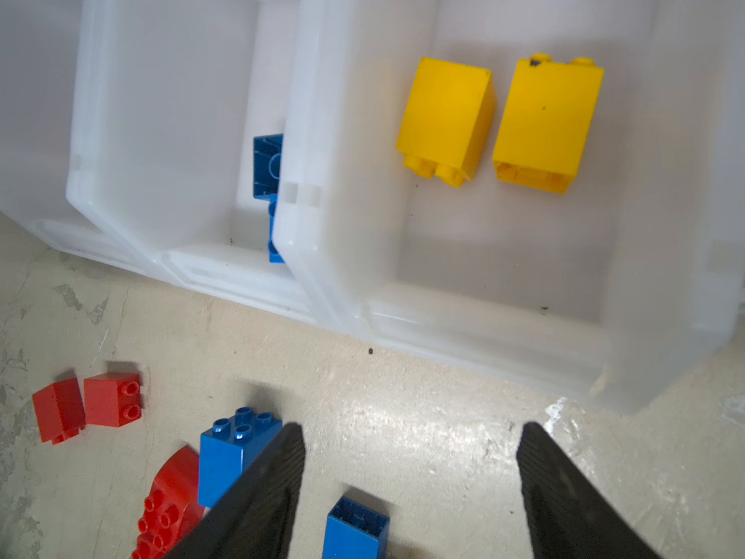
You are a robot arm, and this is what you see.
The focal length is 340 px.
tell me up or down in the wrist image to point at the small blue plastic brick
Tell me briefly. Down from the camera's view.
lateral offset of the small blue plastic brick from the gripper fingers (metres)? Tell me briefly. From here, 0.029 m left.
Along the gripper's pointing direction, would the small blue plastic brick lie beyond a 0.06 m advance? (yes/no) No
